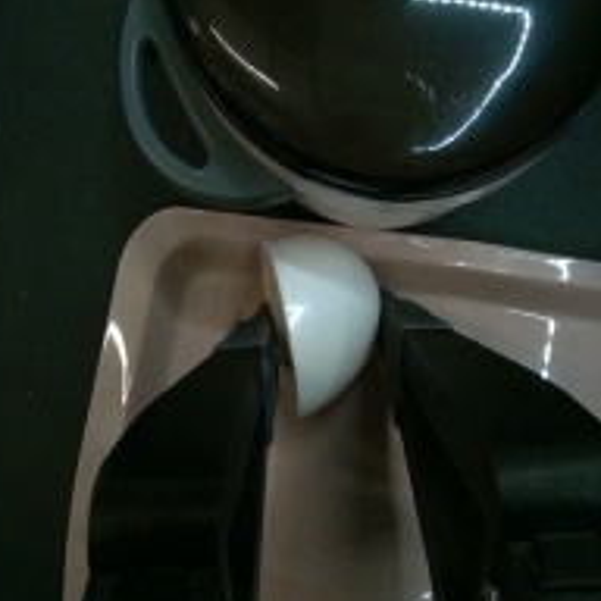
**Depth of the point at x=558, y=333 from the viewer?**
0.149 m

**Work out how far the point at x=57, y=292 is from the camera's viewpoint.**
0.165 m

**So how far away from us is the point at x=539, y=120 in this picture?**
0.093 m

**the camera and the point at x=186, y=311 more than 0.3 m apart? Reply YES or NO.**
NO

